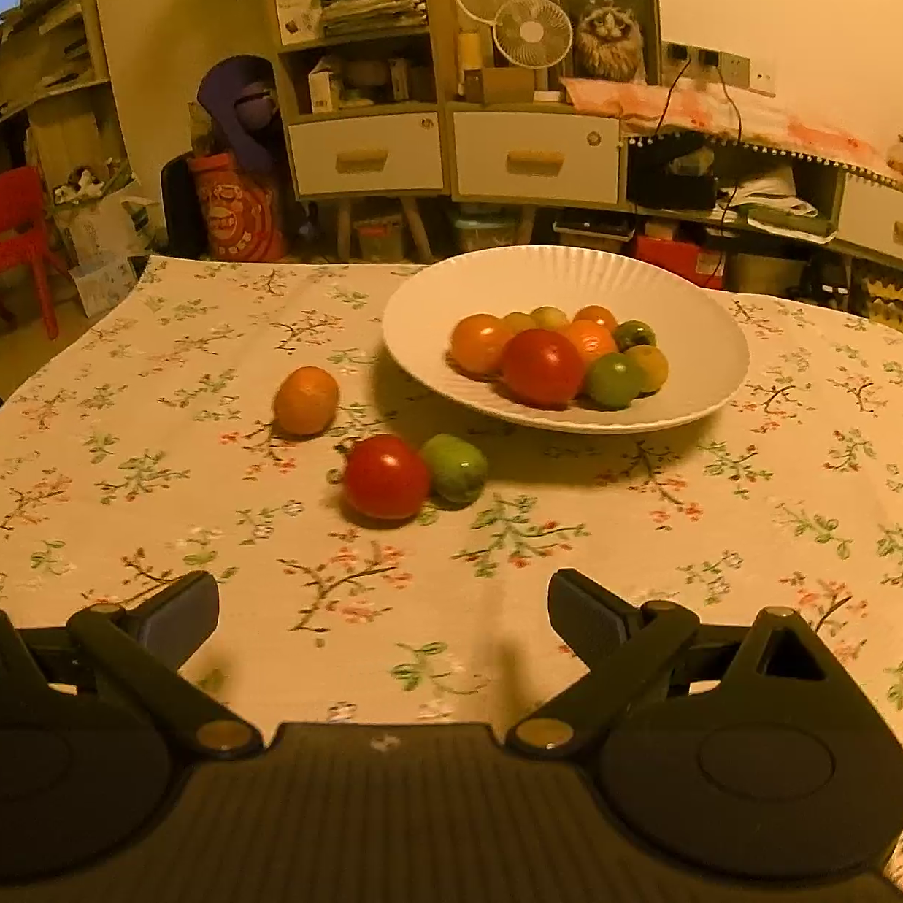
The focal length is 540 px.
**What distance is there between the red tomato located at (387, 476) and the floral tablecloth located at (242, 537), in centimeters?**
7.4 centimeters

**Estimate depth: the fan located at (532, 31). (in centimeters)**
91.5 centimeters

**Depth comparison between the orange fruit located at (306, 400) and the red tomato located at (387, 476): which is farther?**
The orange fruit

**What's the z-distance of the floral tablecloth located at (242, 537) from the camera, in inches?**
9.5 inches

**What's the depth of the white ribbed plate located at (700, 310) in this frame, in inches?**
11.4 inches

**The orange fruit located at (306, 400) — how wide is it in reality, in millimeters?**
35 millimeters

